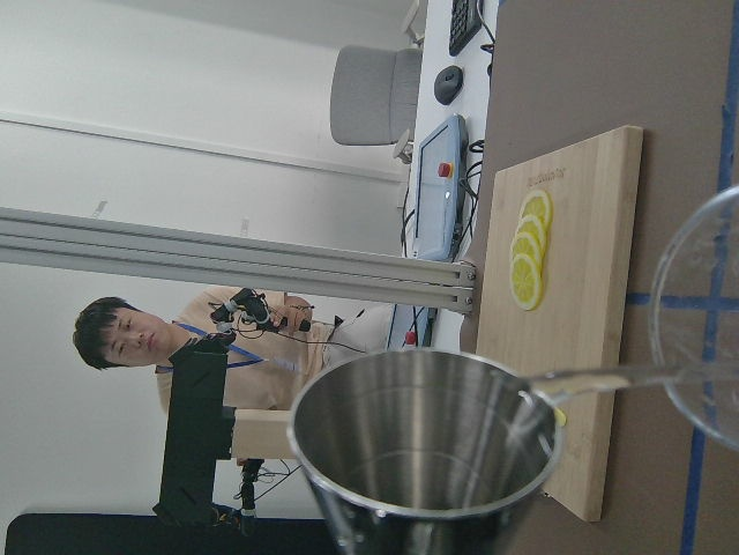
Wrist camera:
nearest pick (the point at (171, 145), the point at (71, 264)) = point at (71, 264)
nearest pick (the point at (551, 232), the point at (632, 343)) = point at (632, 343)
nearest pick (the point at (572, 359), the point at (425, 87)) = point at (572, 359)
the point at (687, 517) depth (metres) = 0.364
